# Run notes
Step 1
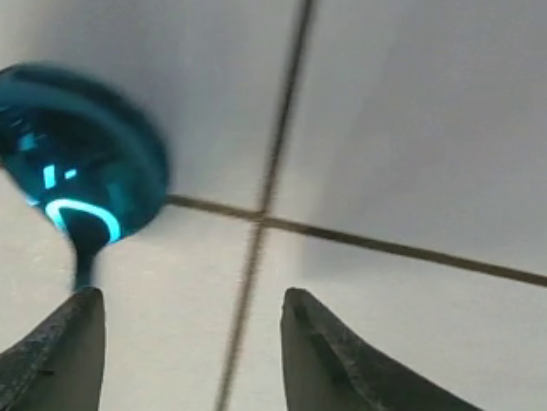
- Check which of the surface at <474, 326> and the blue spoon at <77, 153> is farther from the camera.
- The surface at <474, 326> is farther.
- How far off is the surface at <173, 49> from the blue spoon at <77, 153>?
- Around 1.1 inches, point to point.
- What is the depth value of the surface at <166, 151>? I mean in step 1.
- The camera is 5.8 inches from the surface at <166, 151>.
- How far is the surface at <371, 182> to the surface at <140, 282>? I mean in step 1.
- Around 2.4 inches, point to point.
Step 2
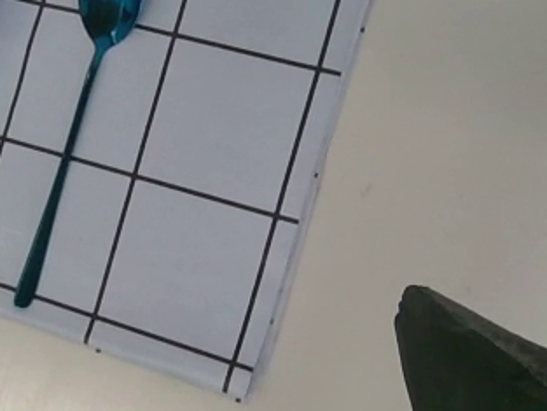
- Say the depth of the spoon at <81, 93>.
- Looks like 15.1 inches.
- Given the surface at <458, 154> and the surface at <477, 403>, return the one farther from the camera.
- My answer is the surface at <458, 154>.
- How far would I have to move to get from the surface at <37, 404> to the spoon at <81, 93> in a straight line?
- 7.1 inches
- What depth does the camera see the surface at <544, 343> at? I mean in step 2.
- The camera is 14.0 inches from the surface at <544, 343>.
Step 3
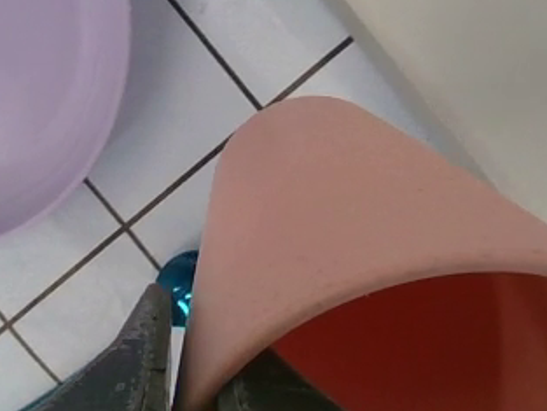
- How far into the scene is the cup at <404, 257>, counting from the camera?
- I'd estimate 3.8 inches.
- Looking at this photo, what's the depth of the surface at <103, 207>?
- Estimated at 12.2 inches.
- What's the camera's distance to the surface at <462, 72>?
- I'd say 11.3 inches.
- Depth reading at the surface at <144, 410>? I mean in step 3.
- Estimated at 3.3 inches.
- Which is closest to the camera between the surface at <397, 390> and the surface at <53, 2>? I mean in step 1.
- Going with the surface at <397, 390>.
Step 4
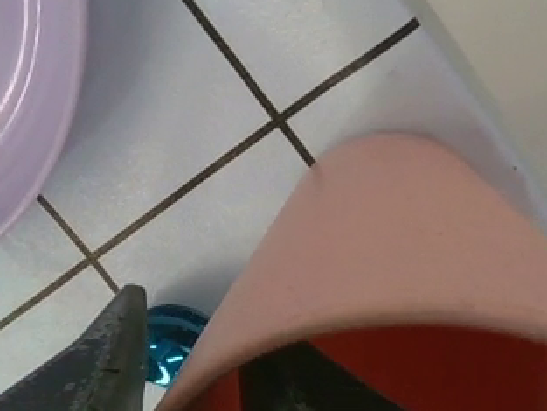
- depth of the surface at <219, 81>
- About 8.2 inches from the camera.
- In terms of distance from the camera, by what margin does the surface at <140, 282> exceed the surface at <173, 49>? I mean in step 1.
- Estimated 1.1 inches.
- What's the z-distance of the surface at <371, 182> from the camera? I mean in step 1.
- 5.7 inches, roughly.
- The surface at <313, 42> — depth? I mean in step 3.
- About 11.3 inches.
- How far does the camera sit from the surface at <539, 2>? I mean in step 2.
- I'd estimate 14.4 inches.
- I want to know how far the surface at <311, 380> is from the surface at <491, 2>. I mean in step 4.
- I'd say 5.4 inches.
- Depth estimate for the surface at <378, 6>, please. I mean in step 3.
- It's 11.1 inches away.
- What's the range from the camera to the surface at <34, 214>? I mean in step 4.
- Looks like 9.1 inches.
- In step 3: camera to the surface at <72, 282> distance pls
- I'd estimate 12.6 inches.
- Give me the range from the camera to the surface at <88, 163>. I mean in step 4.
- The surface at <88, 163> sits about 8.8 inches away.
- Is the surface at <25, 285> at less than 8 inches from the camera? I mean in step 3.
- no
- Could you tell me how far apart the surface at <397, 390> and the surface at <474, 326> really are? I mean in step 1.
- Just about 3.0 inches.
